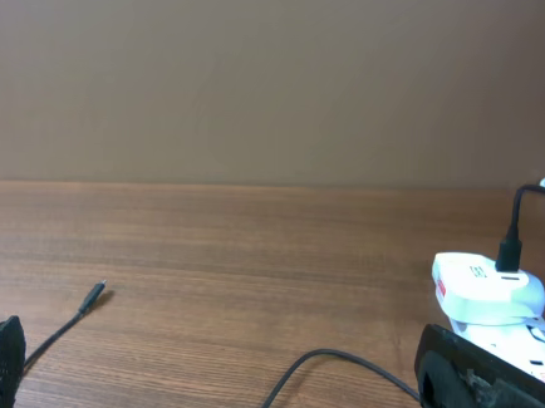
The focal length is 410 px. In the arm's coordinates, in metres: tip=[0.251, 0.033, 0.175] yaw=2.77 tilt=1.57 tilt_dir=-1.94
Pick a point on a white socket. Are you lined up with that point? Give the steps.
White socket: pixel (495, 300)
Spot straight below the gripper: below the picture
Gap right in the picture ≈ 0.192 m
Gap up in the picture ≈ 0.166 m
Picture right, in the arm's axes = (cos(yaw), sin(yaw)) = (cos(2.77), sin(2.77)) = (-0.932, 0.363)
Picture up, in the arm's axes = (-sin(yaw), cos(yaw)) = (-0.363, -0.932)
Move = gap right × picture right + gap up × picture up = 0.192 × (-0.932, 0.363) + 0.166 × (-0.363, -0.932) = (-0.239, -0.085) m
Target = tip + move = (0.251, 0.033) + (-0.239, -0.085) = (0.012, -0.052) m
Distance to move = √((-0.239)² + (-0.085)²) = 0.254 m
Lined up (within 0.02 m)? 0.254 ≥ 0.02, so no
